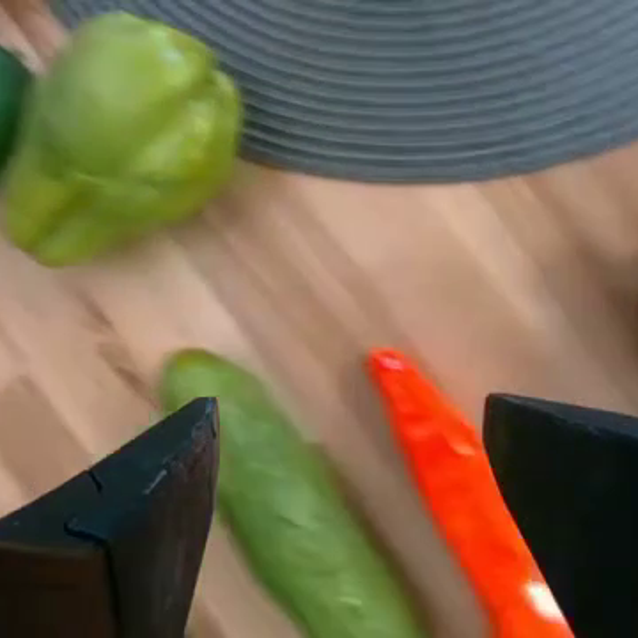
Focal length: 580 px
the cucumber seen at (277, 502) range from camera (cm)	20
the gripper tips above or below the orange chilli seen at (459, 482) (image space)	above
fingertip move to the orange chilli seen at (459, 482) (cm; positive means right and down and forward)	[4, 6, 6]
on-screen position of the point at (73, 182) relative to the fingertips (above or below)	above
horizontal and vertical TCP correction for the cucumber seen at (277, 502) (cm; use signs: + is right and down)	[-2, 7]
